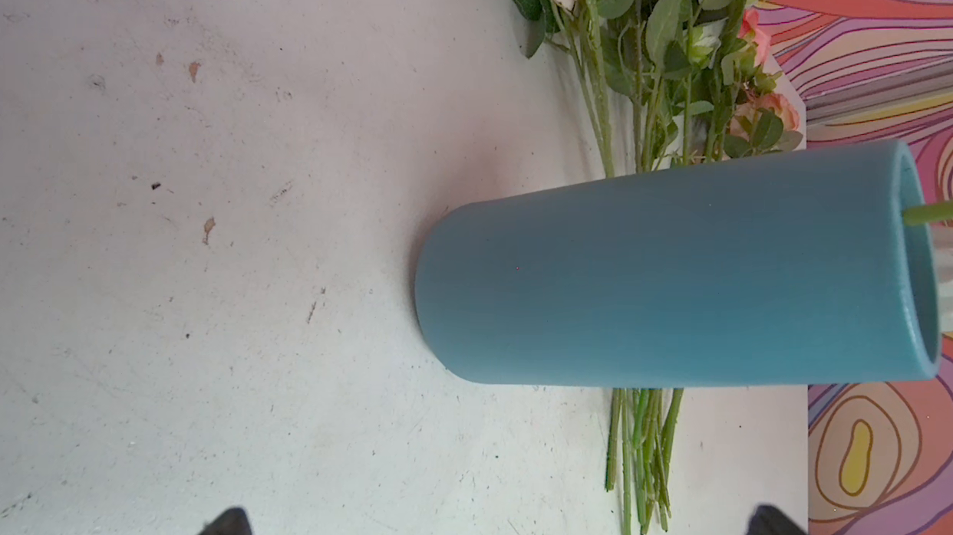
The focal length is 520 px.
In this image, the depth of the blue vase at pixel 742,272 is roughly 16.4 centimeters.
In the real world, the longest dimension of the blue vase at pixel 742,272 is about 21.6 centimeters.
